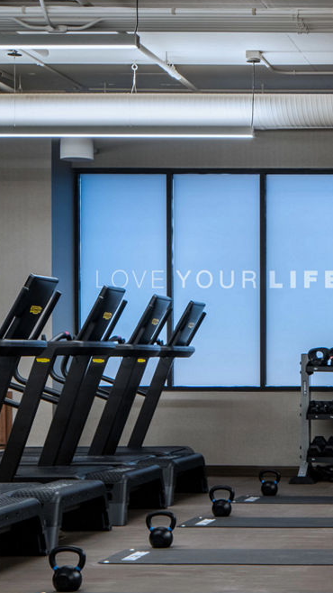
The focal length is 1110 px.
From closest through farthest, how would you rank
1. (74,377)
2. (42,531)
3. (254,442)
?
(42,531)
(74,377)
(254,442)

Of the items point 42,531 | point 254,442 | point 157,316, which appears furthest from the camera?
point 254,442

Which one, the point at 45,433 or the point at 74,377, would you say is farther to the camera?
the point at 45,433

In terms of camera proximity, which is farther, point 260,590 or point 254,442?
point 254,442

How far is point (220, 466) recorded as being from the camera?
39.0 ft

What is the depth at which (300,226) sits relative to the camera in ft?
39.4

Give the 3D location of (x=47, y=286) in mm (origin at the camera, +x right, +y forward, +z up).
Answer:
(-757, 7067, 65)

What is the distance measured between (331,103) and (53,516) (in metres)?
5.27

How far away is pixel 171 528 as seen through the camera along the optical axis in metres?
6.99

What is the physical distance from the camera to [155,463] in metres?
8.86

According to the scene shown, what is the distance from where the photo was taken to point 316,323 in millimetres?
11937

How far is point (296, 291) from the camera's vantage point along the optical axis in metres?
12.0

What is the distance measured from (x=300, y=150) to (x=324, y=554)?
6341 millimetres

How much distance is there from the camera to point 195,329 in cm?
1036

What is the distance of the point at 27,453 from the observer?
10.1 metres

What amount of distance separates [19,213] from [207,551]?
624 cm

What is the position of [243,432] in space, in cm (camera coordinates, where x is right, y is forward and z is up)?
(83, 1186, -145)

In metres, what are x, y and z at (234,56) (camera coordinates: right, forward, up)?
(0.64, 10.50, 2.25)

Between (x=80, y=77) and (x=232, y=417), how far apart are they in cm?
392

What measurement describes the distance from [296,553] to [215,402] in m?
5.41

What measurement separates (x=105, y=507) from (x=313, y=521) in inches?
62.3

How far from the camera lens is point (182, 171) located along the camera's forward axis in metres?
12.2

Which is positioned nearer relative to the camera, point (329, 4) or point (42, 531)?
point (42, 531)
